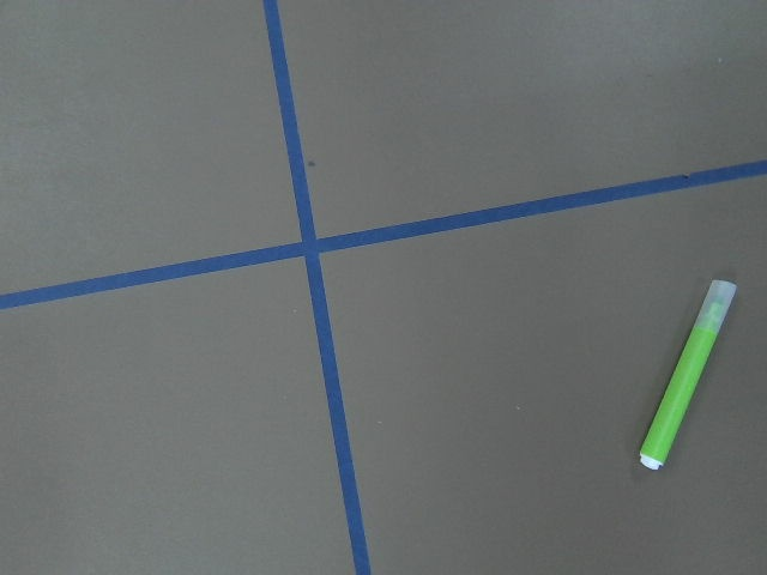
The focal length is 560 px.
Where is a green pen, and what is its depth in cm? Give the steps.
Location: (680, 389)
Endpoints: (648, 466), (725, 281)
Size in the image = √((725 - 648)² + (466 - 281)²) = 200 px
Actual size ≈ 13.4 cm
Depth = focal length × actual size / size in the image = 560 × 13.4 / 200 = 37.5 cm
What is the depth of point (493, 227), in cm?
39.1
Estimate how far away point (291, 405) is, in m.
0.382
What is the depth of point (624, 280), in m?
0.387
